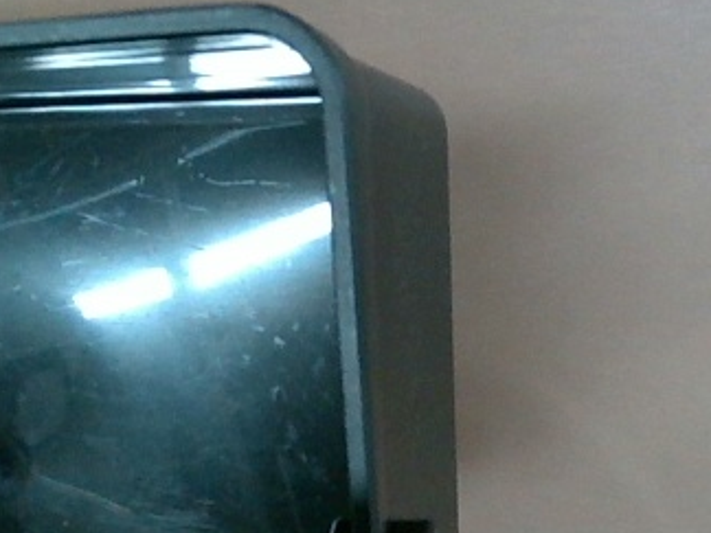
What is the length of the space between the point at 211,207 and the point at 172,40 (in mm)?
99

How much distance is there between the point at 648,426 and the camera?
270 mm

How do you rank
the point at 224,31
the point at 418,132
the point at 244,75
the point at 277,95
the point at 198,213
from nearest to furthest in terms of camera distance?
the point at 224,31
the point at 418,132
the point at 244,75
the point at 277,95
the point at 198,213

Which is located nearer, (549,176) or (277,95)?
(277,95)

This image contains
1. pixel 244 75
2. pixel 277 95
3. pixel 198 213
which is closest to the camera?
pixel 244 75

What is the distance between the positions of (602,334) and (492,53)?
95mm

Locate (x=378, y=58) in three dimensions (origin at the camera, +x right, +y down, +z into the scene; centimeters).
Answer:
(0.7, -6.4, 26.0)

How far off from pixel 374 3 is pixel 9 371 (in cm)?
15.8

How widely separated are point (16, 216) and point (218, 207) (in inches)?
2.47

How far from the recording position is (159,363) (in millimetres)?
253

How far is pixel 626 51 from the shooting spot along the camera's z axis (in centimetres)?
24.2

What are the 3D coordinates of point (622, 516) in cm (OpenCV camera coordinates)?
(9.0, 8.4, 28.0)

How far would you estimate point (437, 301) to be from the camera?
182mm

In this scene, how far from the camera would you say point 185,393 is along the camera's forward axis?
25.3cm

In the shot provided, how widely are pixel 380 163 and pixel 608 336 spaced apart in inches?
6.07

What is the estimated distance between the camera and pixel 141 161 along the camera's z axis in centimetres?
23.4

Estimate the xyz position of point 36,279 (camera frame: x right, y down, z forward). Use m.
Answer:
(-0.092, 0.004, 0.257)

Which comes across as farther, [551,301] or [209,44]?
[551,301]

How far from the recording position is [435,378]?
0.581ft

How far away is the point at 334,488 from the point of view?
23.7 centimetres

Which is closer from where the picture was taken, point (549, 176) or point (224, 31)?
point (224, 31)

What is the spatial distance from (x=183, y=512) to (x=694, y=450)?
6.38 inches

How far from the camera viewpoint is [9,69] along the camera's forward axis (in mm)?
189
